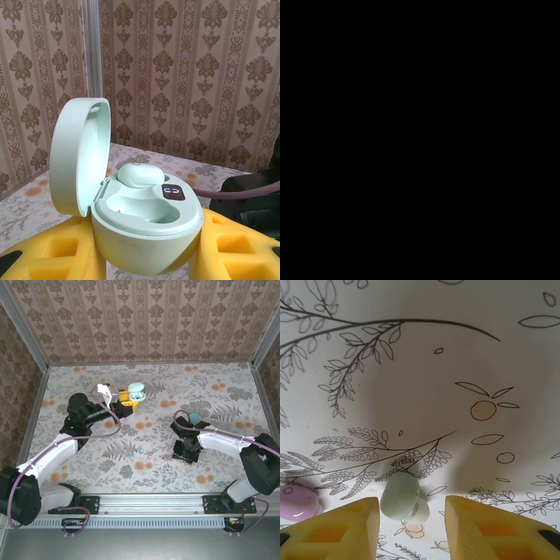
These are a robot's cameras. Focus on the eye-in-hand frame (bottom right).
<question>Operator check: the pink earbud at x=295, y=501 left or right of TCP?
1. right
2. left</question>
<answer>2</answer>
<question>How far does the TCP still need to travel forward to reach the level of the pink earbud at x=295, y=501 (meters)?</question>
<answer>0.010 meters</answer>
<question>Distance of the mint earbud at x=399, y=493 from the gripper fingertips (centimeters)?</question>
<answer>0.9 centimeters</answer>
